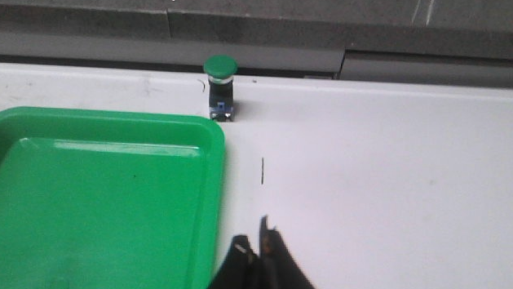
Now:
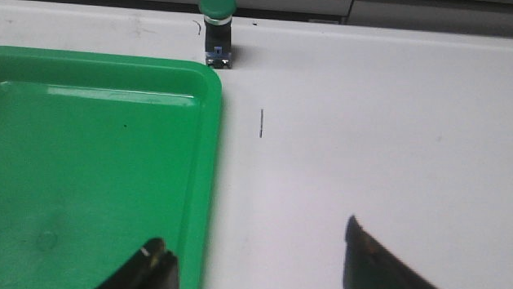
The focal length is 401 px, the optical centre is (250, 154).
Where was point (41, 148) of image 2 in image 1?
[55, 199]
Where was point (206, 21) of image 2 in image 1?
[210, 81]
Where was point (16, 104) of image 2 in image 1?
[34, 159]
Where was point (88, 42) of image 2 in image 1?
[101, 101]
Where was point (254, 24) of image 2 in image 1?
[254, 81]
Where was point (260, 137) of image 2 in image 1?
[262, 184]
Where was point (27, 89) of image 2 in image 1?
[44, 144]
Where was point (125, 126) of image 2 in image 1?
[134, 176]
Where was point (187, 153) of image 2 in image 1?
[193, 200]
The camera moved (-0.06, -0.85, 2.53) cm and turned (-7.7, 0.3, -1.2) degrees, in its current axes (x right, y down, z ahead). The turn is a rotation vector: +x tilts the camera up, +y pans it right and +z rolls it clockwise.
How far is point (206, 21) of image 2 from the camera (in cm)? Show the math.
Match in image 1: (210, 81)
Lens distortion: small
With the camera's turn undone = (210, 81) rotated by (7.7, -0.3, 1.2) degrees = (209, 23)
Shift in x = 209 − 206 = 3 px, too small to triangulate
Depth by eye ≈ 41.0 cm
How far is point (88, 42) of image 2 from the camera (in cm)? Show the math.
Match in image 1: (101, 101)
Lens distortion: small
With the camera's turn undone = (101, 101) rotated by (7.7, -0.3, 1.2) degrees = (96, 41)
Shift in x = 96 − 88 = 8 px, too small to triangulate
Depth by eye ≈ 46.5 cm
